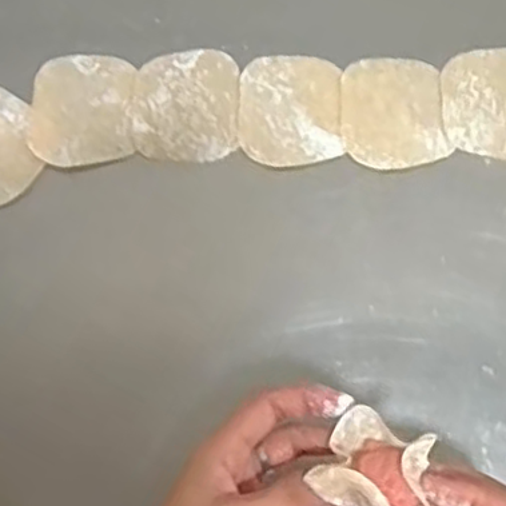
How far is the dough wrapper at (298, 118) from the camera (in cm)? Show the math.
Opposite edges: (290, 55), (290, 167)
Actual size ≈ 7.5 cm
Size in the image = 167 − 55 = 112 px
Focal length ≈ 840 px
Depth = focal length × actual size ÷ size in the image = 840 × 7.5 ÷ 112 = 56.2 cm
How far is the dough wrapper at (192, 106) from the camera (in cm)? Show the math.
Opposite edges: (190, 50), (190, 162)
Actual size ≈ 7.6 cm
Size in the image = 162 − 50 = 112 px
Depth = focal length × actual size ÷ size in the image = 840 × 7.6 ÷ 112 = 57.0 cm
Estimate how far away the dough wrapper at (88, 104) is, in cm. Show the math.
Opposite edges: (80, 54), (80, 167)
Actual size ≈ 7.6 cm
Size in the image = 167 − 54 = 113 px
Depth = focal length × actual size ÷ size in the image = 840 × 7.6 ÷ 113 = 56.5 cm
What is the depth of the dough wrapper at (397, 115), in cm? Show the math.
Opposite edges: (340, 114), (442, 114)
Actual size ≈ 6.8 cm
Size in the image = 442 − 340 = 102 px
Depth = focal length × actual size ÷ size in the image = 840 × 6.8 ÷ 102 = 56.0 cm
